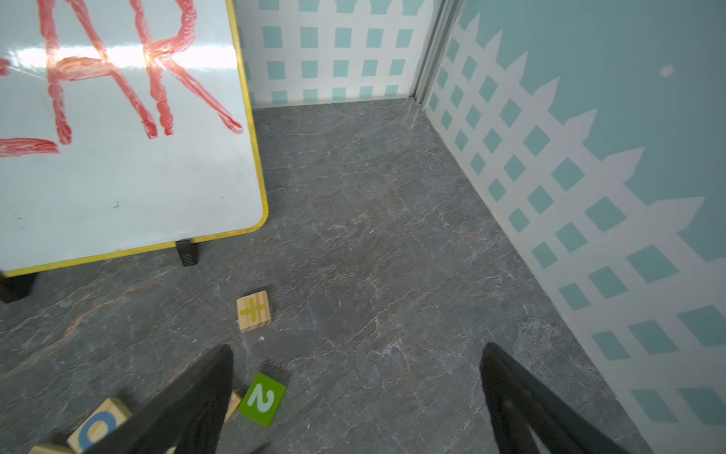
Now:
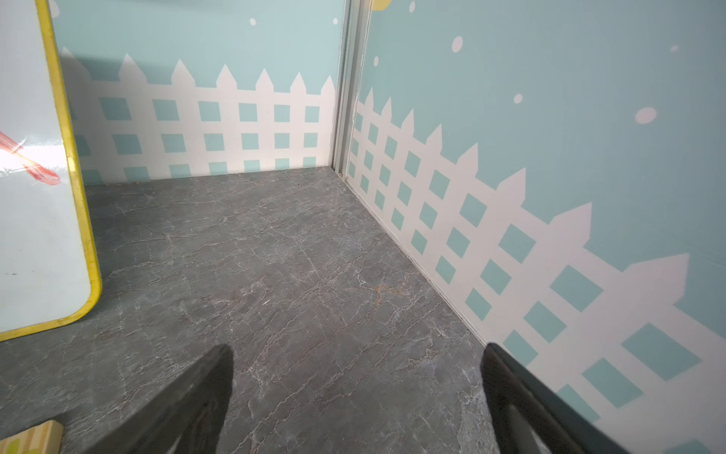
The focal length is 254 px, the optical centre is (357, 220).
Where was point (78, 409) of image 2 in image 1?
[271, 285]
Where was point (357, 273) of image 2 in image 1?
[441, 215]
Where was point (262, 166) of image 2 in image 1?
[348, 94]
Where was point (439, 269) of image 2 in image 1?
[512, 219]
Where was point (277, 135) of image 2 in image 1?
[366, 62]
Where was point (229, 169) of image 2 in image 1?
[319, 97]
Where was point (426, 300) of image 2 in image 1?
[499, 247]
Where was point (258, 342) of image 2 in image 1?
[370, 261]
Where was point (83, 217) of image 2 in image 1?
[258, 159]
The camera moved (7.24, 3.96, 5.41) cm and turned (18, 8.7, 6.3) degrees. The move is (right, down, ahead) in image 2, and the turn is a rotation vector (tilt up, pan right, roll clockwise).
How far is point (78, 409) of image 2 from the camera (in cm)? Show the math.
Match in image 1: (271, 285)
Lens distortion: small, but non-square pixels can throw off triangulation
Estimated depth ≈ 17.8 cm
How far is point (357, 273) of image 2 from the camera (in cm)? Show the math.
Match in image 1: (441, 215)
Lens distortion: small
Without the rotation = (441, 215) rotated by (-18, -8.7, -6.3) degrees = (405, 288)
Shift in x = 405 - 357 = 48 px
Pixels from centre = 405 - 357 = 48 px
Depth = (focal length * move right - pixels from centre * move ahead) / shift = (254 * 7.24 - 48 * 5.41) / 48 = (1838.96 - 259.68) / 48 = 1579.28 / 48 = 32.9 cm
